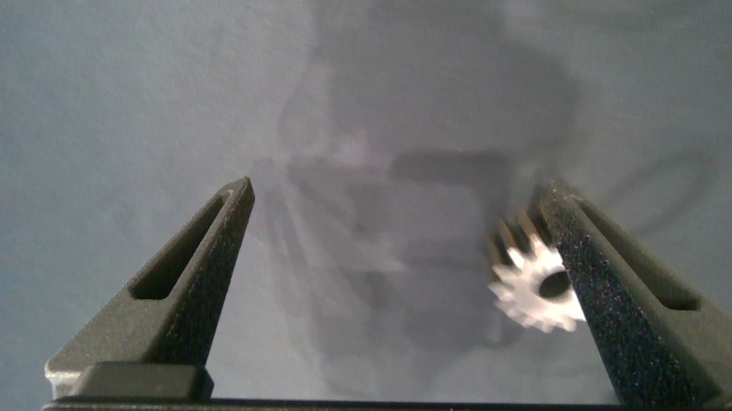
**Depth reading at point [538, 290]? Tell me briefly.**
That's 136 mm.

**Depth reading at point [252, 285]? Tell me briefly.**
That's 178 mm.

**Depth reading at point [49, 231]? Tell me briefly.**
That's 174 mm.

**Depth reading at point [604, 222]? Tell me briefly.**
That's 99 mm.

**Depth reading at point [337, 373]? Tell me briefly.**
That's 201 mm.

